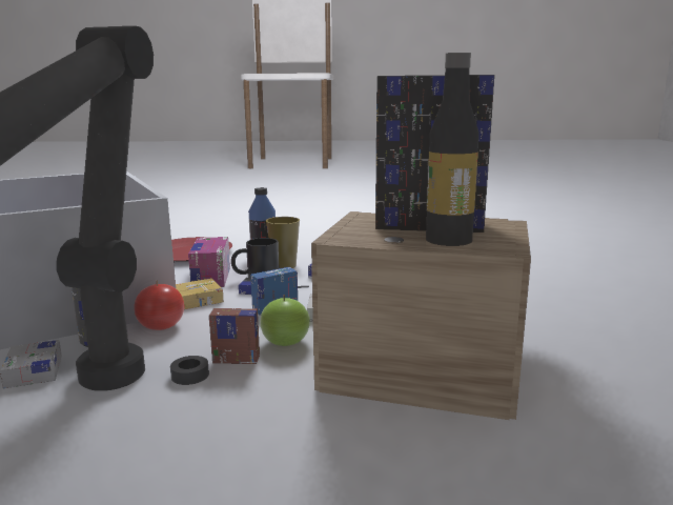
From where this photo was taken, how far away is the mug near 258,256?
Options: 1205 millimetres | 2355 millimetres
1205 millimetres
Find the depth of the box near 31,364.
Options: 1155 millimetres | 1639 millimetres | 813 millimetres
813 millimetres
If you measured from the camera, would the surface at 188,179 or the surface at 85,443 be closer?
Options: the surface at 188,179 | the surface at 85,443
the surface at 85,443
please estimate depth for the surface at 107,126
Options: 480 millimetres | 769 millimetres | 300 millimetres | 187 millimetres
769 millimetres
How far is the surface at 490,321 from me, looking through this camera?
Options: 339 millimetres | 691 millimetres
691 millimetres
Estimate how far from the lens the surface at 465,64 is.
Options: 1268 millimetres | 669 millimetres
669 millimetres
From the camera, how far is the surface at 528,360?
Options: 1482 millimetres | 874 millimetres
874 millimetres
